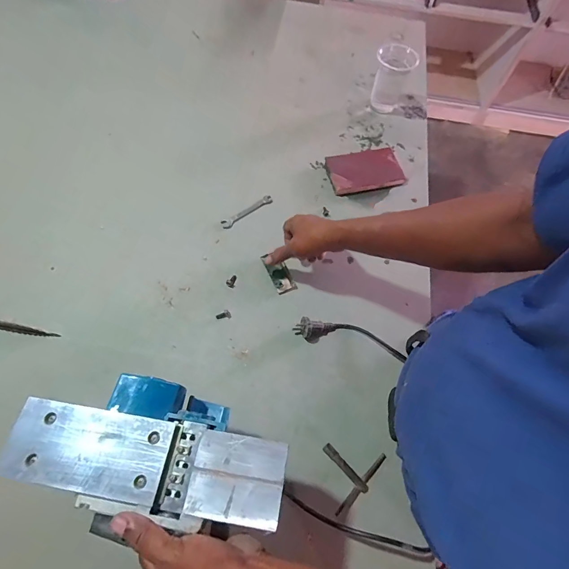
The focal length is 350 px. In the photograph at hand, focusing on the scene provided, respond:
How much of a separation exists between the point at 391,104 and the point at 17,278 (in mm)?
881

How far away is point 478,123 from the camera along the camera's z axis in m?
2.101

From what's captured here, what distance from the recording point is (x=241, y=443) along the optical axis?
1.154 ft

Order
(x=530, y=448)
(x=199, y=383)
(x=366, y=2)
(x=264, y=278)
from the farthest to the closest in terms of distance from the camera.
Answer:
(x=366, y=2) → (x=264, y=278) → (x=199, y=383) → (x=530, y=448)

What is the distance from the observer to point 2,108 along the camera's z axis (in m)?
0.707

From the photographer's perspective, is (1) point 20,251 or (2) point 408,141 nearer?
(1) point 20,251

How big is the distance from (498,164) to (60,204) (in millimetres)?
2237

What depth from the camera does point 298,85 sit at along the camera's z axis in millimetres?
850

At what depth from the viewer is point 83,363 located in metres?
0.543

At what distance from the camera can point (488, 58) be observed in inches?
80.00

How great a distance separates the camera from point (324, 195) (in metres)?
0.713

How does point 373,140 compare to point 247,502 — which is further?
point 373,140

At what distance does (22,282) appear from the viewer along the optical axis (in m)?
0.603

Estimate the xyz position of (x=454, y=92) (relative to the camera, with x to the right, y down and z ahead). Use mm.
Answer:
(1066, -1203, 2162)

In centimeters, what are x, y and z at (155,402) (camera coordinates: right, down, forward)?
(-14.3, 13.1, 38.5)

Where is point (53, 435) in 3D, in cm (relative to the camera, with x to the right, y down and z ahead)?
(-24.1, 15.7, 36.0)

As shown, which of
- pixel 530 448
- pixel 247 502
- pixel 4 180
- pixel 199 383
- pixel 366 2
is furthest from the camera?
pixel 366 2

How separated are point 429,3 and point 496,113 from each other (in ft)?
2.578

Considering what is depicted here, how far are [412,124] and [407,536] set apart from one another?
0.821 meters

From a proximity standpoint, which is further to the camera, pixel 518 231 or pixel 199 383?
pixel 199 383

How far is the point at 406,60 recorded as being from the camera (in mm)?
778

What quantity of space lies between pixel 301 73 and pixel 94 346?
0.785 m

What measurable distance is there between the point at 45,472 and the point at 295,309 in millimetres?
389
